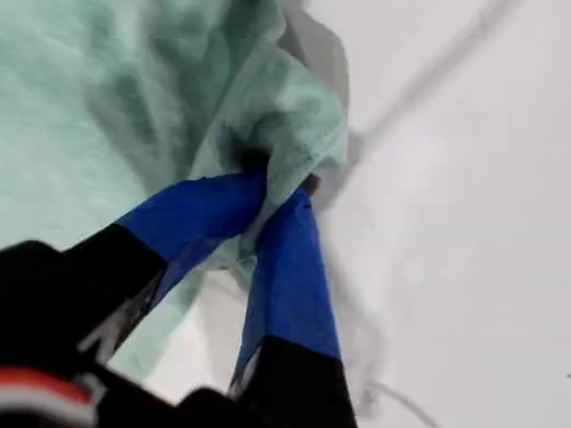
- Compute the depth of the spot at pixel (469, 294) in camera coordinates.
- Approximately 10.1 inches.
- Estimate how far from the lens the spot at pixel (491, 378) is.
- Approximately 10.7 inches.
- Taking the spot at pixel (500, 105) as the reference, how far behind it is the spot at pixel (382, 306) in depth?
- Approximately 1.9 inches.
- What is the distance between the camera and the spot at pixel (471, 410)?
- Approximately 11.1 inches.
- What's the 3D distance the spot at pixel (539, 124) to the spot at pixel (500, 105)?
- Approximately 0.7 inches.
